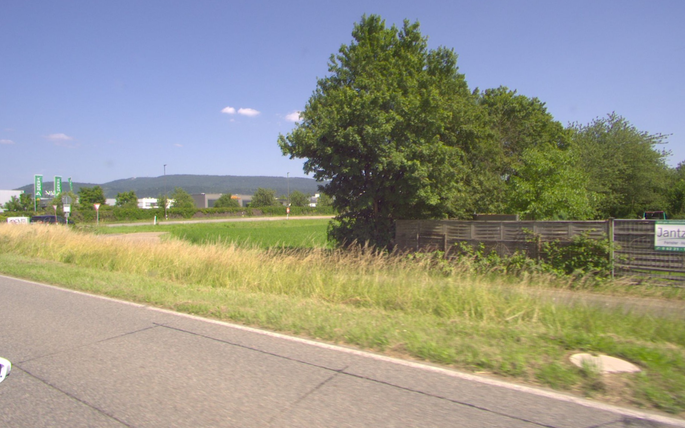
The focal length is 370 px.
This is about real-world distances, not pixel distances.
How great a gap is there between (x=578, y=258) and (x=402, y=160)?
6.21 metres

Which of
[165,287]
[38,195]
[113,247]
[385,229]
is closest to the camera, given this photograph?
[165,287]

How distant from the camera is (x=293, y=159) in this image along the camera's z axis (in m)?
13.0

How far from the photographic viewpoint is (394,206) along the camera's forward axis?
15.0 meters

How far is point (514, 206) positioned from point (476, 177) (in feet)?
8.22

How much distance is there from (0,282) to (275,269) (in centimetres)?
642

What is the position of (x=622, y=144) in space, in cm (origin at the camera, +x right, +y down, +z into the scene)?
(3183, -758, 4250)

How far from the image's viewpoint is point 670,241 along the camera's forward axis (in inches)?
416

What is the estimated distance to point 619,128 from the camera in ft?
137

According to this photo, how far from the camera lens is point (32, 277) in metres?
9.26

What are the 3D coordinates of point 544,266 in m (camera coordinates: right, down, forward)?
(6.47, 1.61, 11.92)

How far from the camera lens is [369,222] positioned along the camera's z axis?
1529 cm

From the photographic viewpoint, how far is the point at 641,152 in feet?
143

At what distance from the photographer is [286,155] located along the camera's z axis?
12814 millimetres

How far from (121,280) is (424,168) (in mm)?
9311

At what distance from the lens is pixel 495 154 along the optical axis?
19.5 meters

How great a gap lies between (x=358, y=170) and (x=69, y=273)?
8.75 metres

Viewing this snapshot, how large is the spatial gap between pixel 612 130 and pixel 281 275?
52695mm

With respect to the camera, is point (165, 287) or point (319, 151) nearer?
point (165, 287)

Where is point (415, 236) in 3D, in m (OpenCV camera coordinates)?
(2.87, 0.87, 14.49)

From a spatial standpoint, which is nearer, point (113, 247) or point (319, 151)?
point (319, 151)

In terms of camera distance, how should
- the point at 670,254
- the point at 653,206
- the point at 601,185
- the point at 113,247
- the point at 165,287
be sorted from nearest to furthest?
the point at 165,287
the point at 670,254
the point at 113,247
the point at 601,185
the point at 653,206

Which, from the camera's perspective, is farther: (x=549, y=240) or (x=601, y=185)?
(x=601, y=185)
